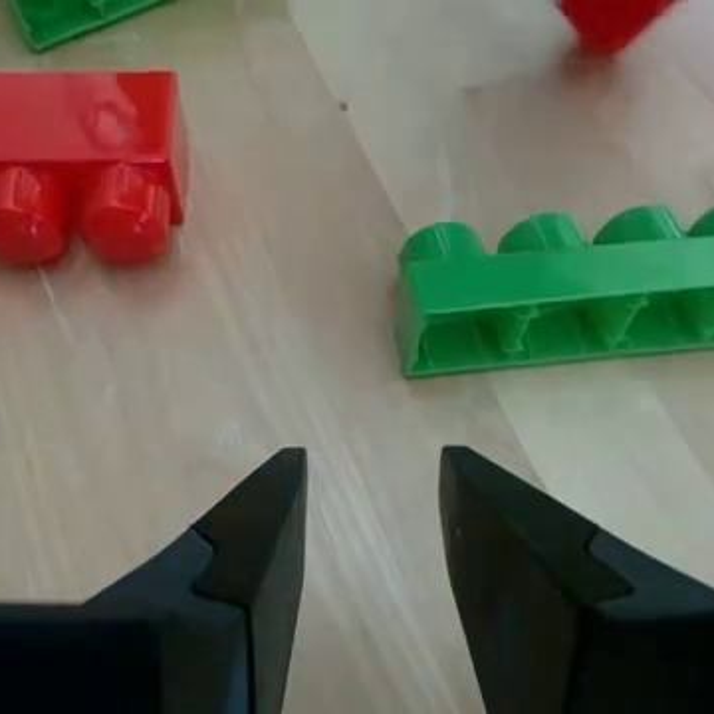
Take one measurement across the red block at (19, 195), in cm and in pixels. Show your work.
Real size ≈ 6.1 cm
Edge pixels: (19, 75), (20, 265)
Apparent size = √((20 - 19)² + (265 - 75)²) = 190 px
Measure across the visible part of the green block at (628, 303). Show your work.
Real size ≈ 4.2 cm
Edge pixels: (620, 217), (633, 353)
Apparent size = √((633 - 620)² + (353 - 217)²) = 137 px
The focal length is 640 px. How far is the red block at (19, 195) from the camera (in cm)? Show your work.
Depth = focal length × real size / apparent size = 640 × 6.1 / 190 = 20.5 cm
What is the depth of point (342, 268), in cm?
21.2
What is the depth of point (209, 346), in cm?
19.9
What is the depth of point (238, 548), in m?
0.07
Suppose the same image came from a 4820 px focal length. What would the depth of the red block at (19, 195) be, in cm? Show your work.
Depth = focal length × real size / apparent size = 4820 × 6.1 / 190 = 154.7 cm
